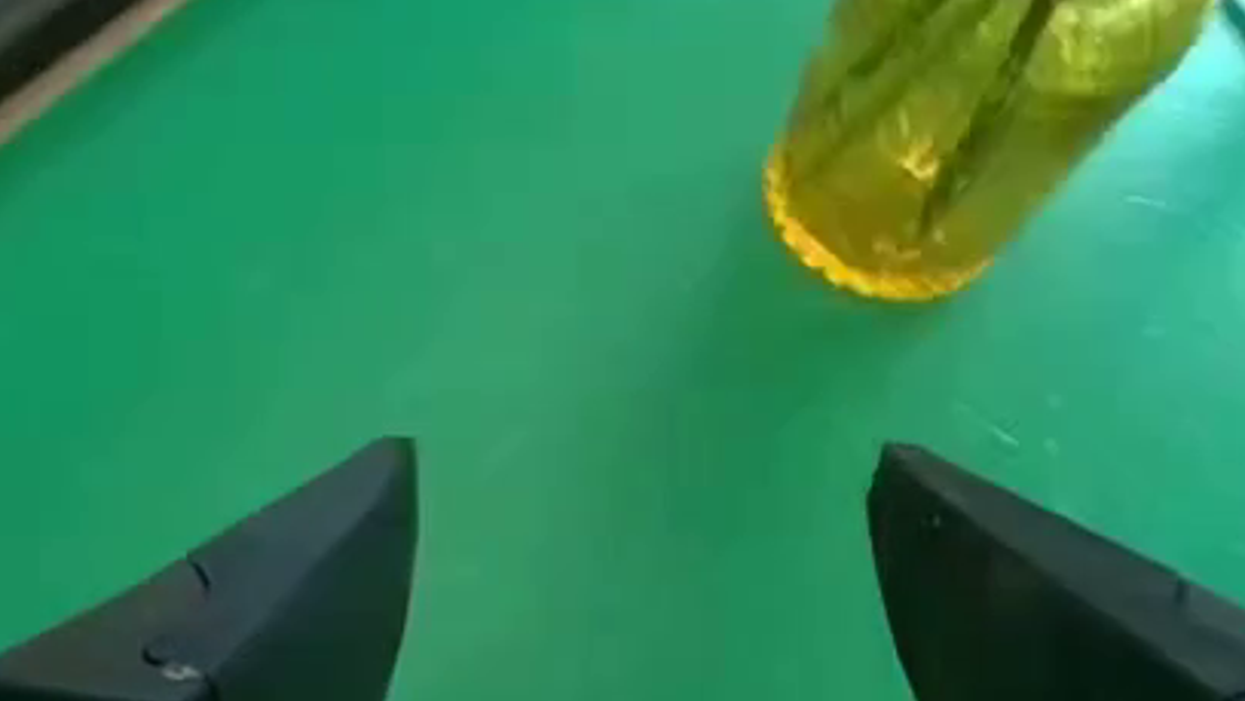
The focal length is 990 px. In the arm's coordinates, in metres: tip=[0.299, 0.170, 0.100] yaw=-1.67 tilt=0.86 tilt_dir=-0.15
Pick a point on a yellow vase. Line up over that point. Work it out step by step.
Yellow vase: pixel (989, 44)
Where the gripper would land: (552, 672)
Error right in the picture ≈ 0.073 m
Error up in the picture ≈ 0.093 m
Picture right, in the arm's axes = (cos(yaw), sin(yaw)) = (cos(-1.67), sin(-1.67)) = (-0.099, -0.995)
Picture up, in the arm's axes = (-sin(yaw), cos(yaw)) = (0.995, -0.099)
Move = error right × picture right + error up × picture up = 0.073 × (-0.099, -0.995) + 0.093 × (0.995, -0.099) = (0.085, -0.082) m
Target = tip + move = (0.299, 0.170) + (0.085, -0.082) = (0.384, 0.088) m
Distance to move = √(0.085² + (-0.082)²) = 0.118 m
Lined up before moving (within 0.02 m)? 0.118 ≥ 0.02, so no
